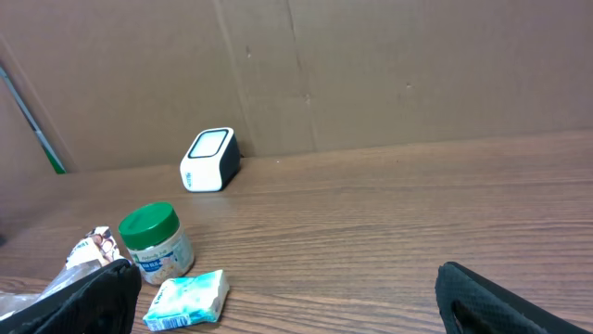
Can I get the width of the white barcode scanner? Reply in plain English.
Answer: I'd say 120 mm.
